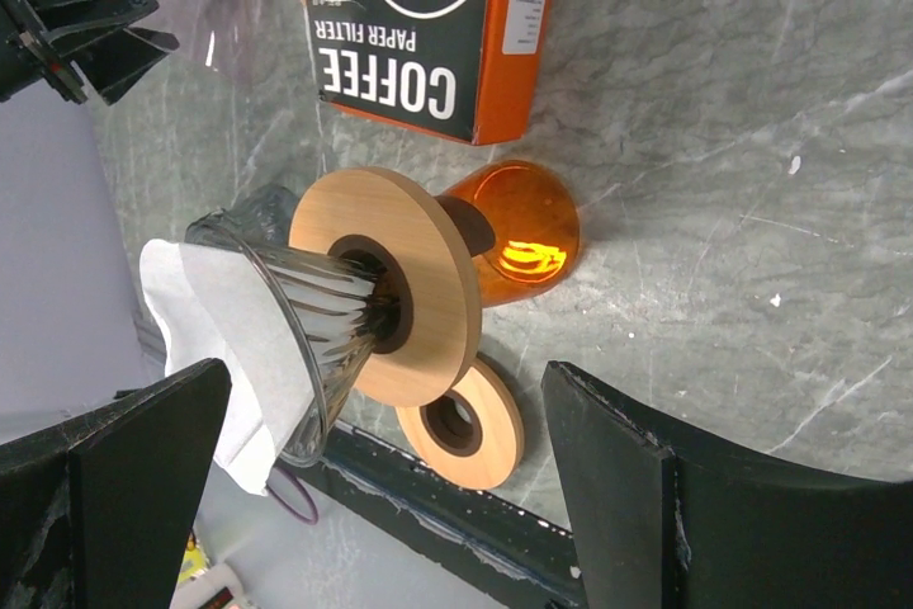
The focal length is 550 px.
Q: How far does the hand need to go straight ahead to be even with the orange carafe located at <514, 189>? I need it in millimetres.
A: Approx. 165 millimetres
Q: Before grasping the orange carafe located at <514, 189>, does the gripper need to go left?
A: No
